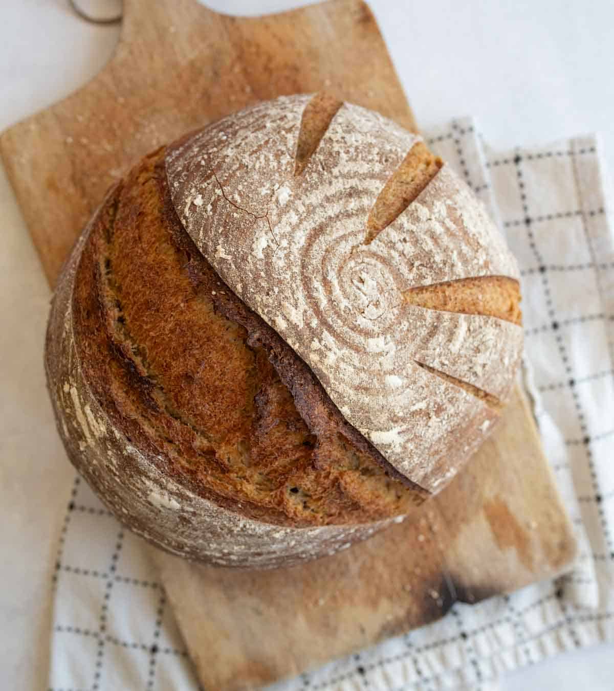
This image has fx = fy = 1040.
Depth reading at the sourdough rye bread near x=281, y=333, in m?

About 0.455 m.

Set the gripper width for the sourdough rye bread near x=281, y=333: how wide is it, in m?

About 0.220 m.

